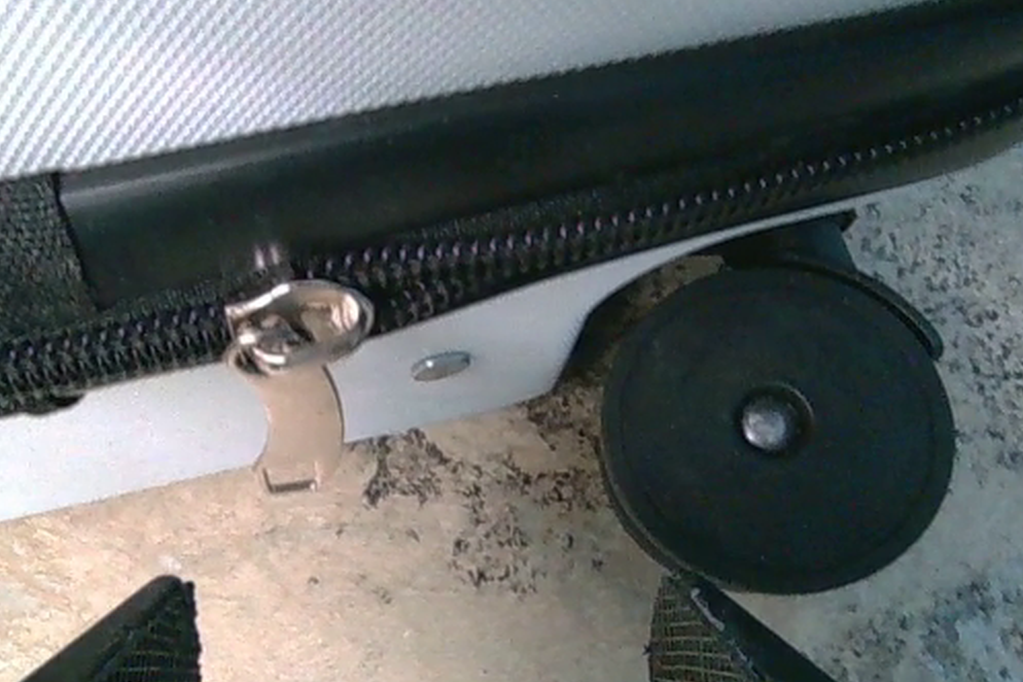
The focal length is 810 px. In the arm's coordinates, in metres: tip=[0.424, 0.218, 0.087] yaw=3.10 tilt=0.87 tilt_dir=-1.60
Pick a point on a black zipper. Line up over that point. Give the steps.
Black zipper: at (422, 275)
Where the gripper would land: (434, 641)
Error right in the picture ≈ 0.001 m
Error up in the picture ≈ 0.031 m
Picture right, in the arm's axes = (cos(yaw), sin(yaw)) = (cos(3.10), sin(3.10)) = (-0.999, 0.042)
Picture up, in the arm's axes = (-sin(yaw), cos(yaw)) = (-0.042, -0.999)
Move = error right × picture right + error up × picture up = 0.001 × (-0.999, 0.042) + 0.031 × (-0.042, -0.999) = (-0.002, -0.031) m
Target = tip + move = (0.424, 0.218) + (-0.002, -0.031) = (0.422, 0.187) m
Length of the move = √((-0.002)² + (-0.031)²) = 0.031 m
Lined up to begin with (within 0.02 m)? 0.031 ≥ 0.02, so no
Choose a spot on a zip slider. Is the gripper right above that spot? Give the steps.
Zip slider: at (295, 330)
Where the gripper would land: (434, 641)
Error right in the picture ≈ -0.012 m
Error up in the picture ≈ 0.026 m
Picture right, in the arm's axes = (cos(yaw), sin(yaw)) = (cos(3.10), sin(3.10)) = (-0.999, 0.042)
Picture up, in the arm's axes = (-sin(yaw), cos(yaw)) = (-0.042, -0.999)
Move = error right × picture right + error up × picture up = -0.012 × (-0.999, 0.042) + 0.026 × (-0.042, -0.999) = (0.011, -0.026) m
Target = tip + move = (0.424, 0.218) + (0.011, -0.026) = (0.435, 0.192) m
Length of the move = √(0.011² + (-0.026)²) = 0.028 m
Lined up (within 0.02 m)? 0.028 ≥ 0.02, so no
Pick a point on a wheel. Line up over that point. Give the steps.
Wheel: at (779, 448)
Where the gripper would land: (434, 641)
Error right in the picture ≈ 0.060 m
Error up in the picture ≈ 0.030 m
Picture right, in the arm's axes = (cos(yaw), sin(yaw)) = (cos(3.10), sin(3.10)) = (-0.999, 0.042)
Picture up, in the arm's axes = (-sin(yaw), cos(yaw)) = (-0.042, -0.999)
Move = error right × picture right + error up × picture up = 0.060 × (-0.999, 0.042) + 0.030 × (-0.042, -0.999) = (-0.061, -0.027) m
Target = tip + move = (0.424, 0.218) + (-0.061, -0.027) = (0.363, 0.191) m
Length of the move = √((-0.061)² + (-0.027)²) = 0.067 m
Lined up to begin with (within 0.02 m)? 0.067 ≥ 0.02, so no
